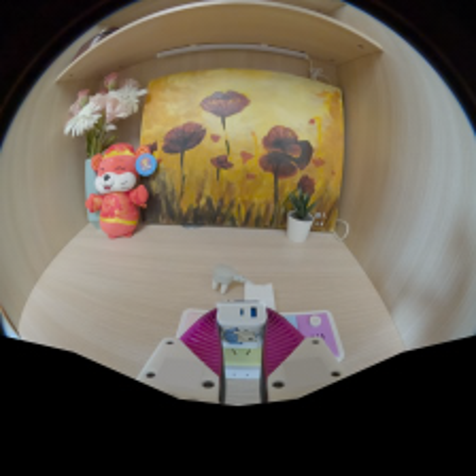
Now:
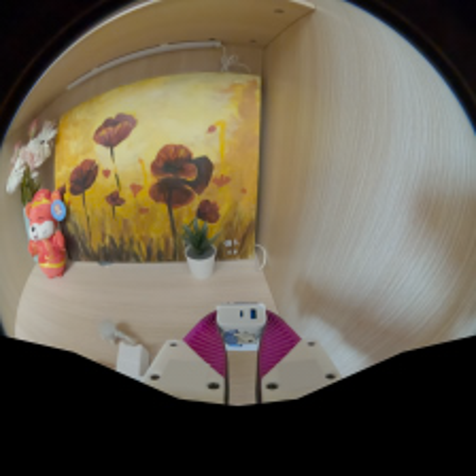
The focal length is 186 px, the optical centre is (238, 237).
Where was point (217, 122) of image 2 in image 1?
[316, 117]
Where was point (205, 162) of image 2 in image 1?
[306, 145]
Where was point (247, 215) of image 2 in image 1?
[334, 193]
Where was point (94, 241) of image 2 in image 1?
[185, 201]
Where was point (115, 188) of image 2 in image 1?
[224, 152]
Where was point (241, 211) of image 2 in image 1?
[330, 189]
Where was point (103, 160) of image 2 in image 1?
[211, 126]
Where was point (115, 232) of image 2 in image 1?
[215, 194]
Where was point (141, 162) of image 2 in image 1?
[253, 135]
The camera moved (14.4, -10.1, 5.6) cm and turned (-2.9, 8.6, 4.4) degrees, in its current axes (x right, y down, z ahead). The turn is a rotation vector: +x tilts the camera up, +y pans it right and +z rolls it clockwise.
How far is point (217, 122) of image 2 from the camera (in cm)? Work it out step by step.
Match in image 1: (316, 117)
Lens distortion: too large to triangulate
Depth by eye: about 28.9 cm
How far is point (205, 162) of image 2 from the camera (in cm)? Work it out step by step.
Match in image 1: (306, 145)
Lens distortion: too large to triangulate
Depth by eye: about 31.6 cm
